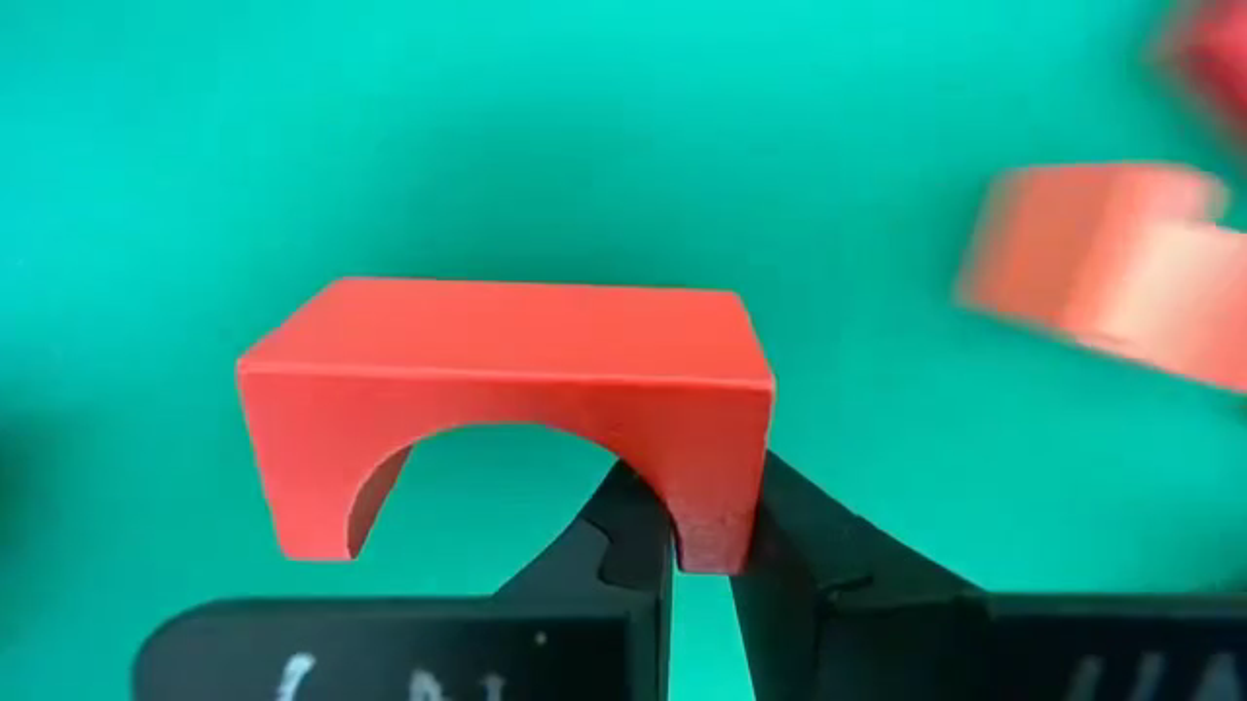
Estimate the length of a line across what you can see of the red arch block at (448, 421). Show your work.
Real size ≈ 5.7 cm
Opposite edges: (246, 415), (766, 432)
Size in pixels = √((766 − 246)² + (432 − 415)²) = 520 px
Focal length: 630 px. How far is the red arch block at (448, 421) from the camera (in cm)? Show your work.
Distance from the camera = focal length × real size / size in pixels = 630 × 5.7 / 520 = 6.9 cm
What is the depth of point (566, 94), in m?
0.110
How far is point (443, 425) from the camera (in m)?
0.070
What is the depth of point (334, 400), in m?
0.068
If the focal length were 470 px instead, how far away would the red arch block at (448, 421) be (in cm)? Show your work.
Distance from the camera = focal length × real size / size in pixels = 470 × 5.7 / 520 = 5.2 cm
